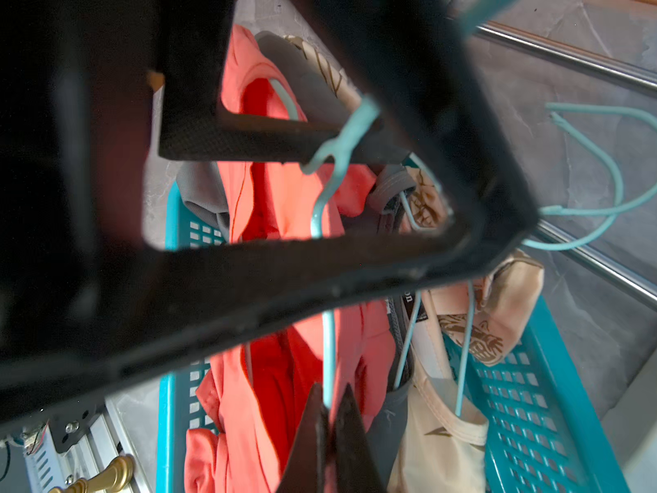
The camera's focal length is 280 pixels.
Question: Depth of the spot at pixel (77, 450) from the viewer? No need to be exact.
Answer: 34 centimeters

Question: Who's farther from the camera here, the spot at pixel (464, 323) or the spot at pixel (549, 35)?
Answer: the spot at pixel (549, 35)

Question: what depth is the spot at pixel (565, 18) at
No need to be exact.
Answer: 32 centimeters

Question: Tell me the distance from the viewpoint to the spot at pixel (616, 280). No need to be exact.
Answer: 23 centimeters

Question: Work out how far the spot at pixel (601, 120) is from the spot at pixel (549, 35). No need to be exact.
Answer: 12 centimeters

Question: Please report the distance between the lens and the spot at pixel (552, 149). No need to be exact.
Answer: 28 centimeters

